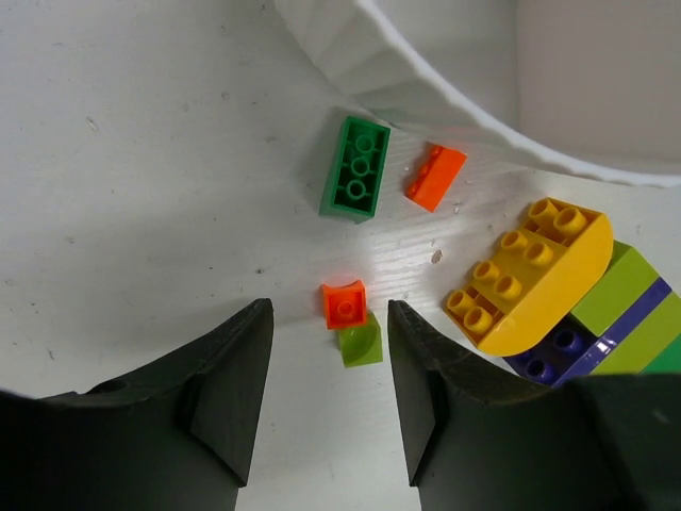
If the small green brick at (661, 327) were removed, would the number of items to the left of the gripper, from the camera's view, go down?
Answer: no
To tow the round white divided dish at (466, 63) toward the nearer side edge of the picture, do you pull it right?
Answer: yes
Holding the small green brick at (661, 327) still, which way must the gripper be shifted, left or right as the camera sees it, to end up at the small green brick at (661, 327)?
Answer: right
